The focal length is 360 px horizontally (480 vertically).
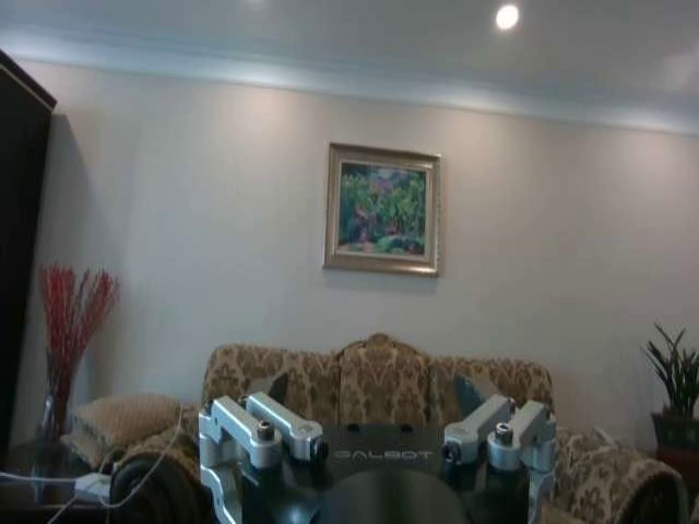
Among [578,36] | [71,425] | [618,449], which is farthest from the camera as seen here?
[578,36]

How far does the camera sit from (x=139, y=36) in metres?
2.397

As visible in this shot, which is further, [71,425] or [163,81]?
[163,81]

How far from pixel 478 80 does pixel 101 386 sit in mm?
2921

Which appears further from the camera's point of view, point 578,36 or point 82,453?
point 578,36

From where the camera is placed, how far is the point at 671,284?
2.570 metres

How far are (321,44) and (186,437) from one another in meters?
1.948

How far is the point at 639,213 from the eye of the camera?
261.6cm

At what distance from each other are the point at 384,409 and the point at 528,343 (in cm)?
112.9

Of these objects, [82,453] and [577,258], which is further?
[577,258]

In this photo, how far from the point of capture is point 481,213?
2.513 m

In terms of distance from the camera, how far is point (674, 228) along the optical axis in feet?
8.595

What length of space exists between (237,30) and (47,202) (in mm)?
1460

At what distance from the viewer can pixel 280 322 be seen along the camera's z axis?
2.272 metres

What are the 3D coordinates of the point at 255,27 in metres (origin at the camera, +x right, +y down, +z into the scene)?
(-0.640, -1.145, 2.294)

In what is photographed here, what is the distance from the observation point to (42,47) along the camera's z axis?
235.6cm

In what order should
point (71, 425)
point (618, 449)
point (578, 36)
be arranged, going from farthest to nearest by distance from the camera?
point (578, 36)
point (71, 425)
point (618, 449)

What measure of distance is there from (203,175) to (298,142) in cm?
65.0

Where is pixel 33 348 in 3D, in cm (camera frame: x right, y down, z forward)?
(-190.1, 38.0, 209.2)

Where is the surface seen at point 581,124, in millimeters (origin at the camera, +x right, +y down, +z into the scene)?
(1728, -789, 2680)

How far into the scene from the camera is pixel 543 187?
2.582 meters

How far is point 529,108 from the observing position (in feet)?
8.698

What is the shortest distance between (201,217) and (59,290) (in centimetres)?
81.1
